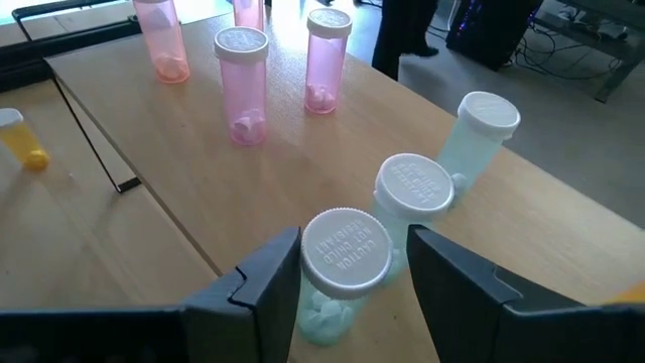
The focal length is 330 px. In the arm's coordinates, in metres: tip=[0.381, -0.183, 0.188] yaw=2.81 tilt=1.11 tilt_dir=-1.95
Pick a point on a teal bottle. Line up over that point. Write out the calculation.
Teal bottle: pixel (343, 264)
Going straight down, the gripper lands at: (360, 237)
Error right in the image ≈ -0.008 m
Error up in the image ≈ -0.017 m
Image right, in the arm's axes = (cos(yaw), sin(yaw)) = (cos(2.81), sin(2.81)) = (-0.946, 0.326)
Image up, in the arm's axes = (-sin(yaw), cos(yaw)) = (-0.326, -0.946)
Move = error right × image right + error up × image up = -0.008 × (-0.946, 0.326) + (-0.017) × (-0.326, -0.946) = (0.013, 0.013) m
New position = tip + move = (0.381, -0.183) + (0.013, 0.013) = (0.394, -0.170) m
Distance to move = √(0.013² + 0.013²) = 0.018 m
Lined up before the move (within 0.02 m)? 0.018 < 0.02, so yes
